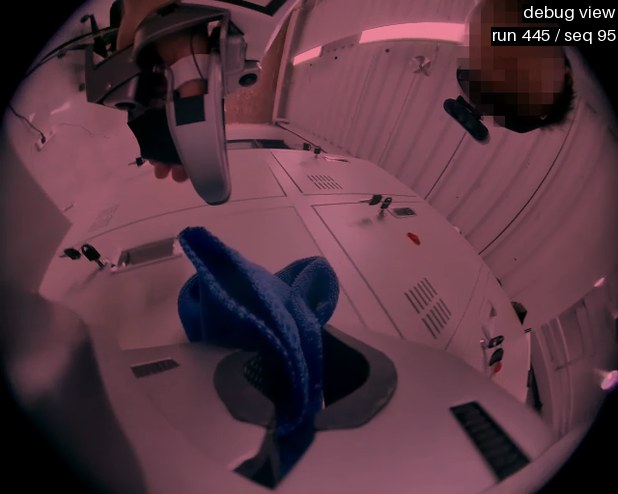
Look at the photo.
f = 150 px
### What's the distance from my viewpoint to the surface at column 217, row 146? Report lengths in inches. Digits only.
2.9

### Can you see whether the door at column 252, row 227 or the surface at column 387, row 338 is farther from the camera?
door at column 252, row 227

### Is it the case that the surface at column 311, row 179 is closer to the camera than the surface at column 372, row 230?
no

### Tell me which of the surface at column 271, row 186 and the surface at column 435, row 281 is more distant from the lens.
surface at column 271, row 186

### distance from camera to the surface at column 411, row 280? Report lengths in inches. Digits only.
6.7

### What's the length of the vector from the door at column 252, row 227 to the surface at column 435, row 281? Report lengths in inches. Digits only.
10.7

